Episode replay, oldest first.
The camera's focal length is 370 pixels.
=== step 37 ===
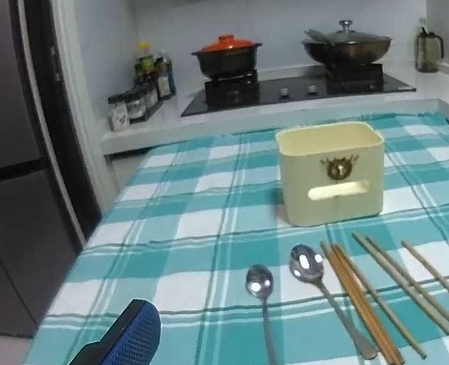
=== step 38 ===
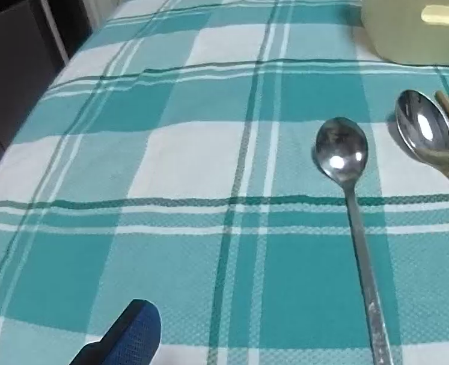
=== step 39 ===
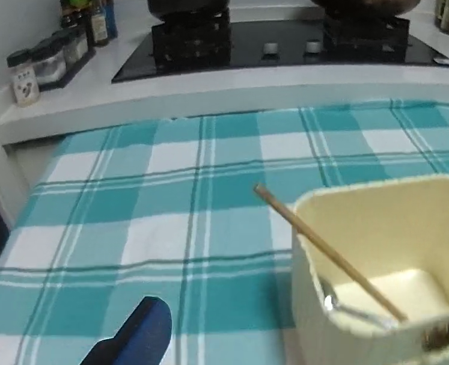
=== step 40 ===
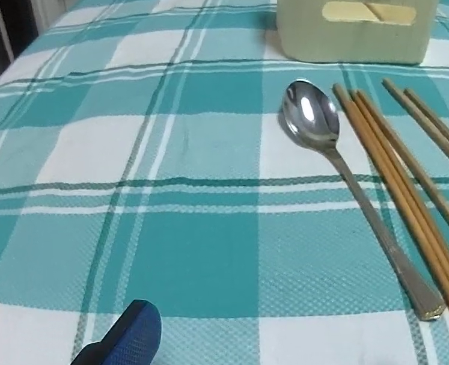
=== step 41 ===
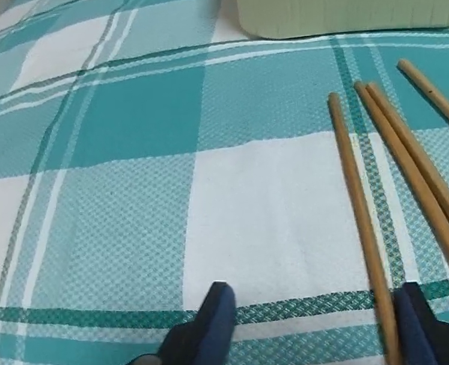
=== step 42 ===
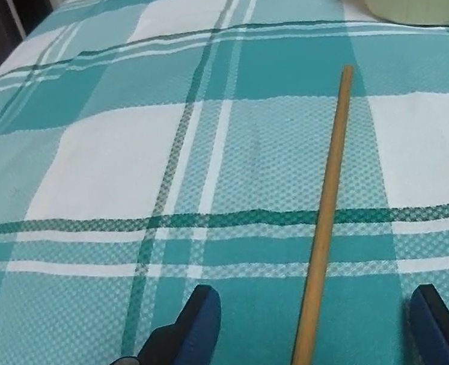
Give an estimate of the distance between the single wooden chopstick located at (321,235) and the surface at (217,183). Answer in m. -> 0.05
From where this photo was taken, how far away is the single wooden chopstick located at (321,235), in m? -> 0.13
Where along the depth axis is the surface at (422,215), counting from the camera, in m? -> 0.13
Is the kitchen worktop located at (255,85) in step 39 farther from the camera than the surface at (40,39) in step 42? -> Yes.
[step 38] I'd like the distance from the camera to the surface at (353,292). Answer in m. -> 0.18
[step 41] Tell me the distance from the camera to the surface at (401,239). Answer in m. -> 0.12
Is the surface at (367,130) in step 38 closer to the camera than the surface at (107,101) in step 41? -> No.
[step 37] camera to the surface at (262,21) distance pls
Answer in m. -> 1.44
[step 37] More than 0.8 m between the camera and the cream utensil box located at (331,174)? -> No.
